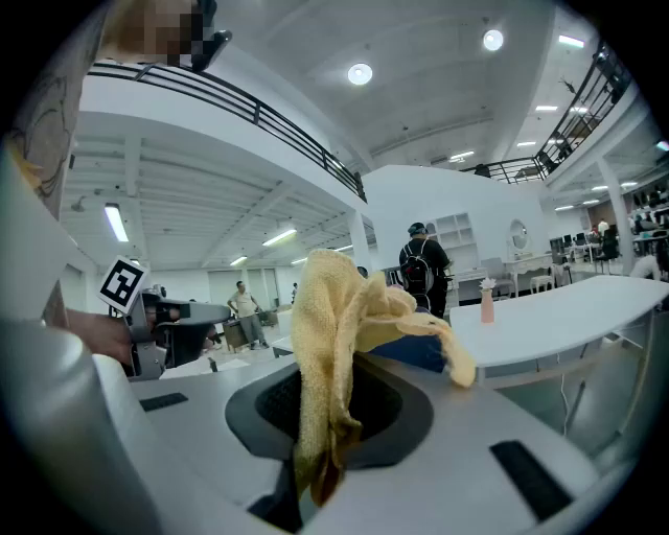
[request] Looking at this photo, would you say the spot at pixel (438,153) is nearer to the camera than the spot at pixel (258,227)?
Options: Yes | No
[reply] No
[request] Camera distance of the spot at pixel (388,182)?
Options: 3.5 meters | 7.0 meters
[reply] 3.5 meters
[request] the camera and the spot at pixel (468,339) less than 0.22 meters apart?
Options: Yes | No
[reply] No
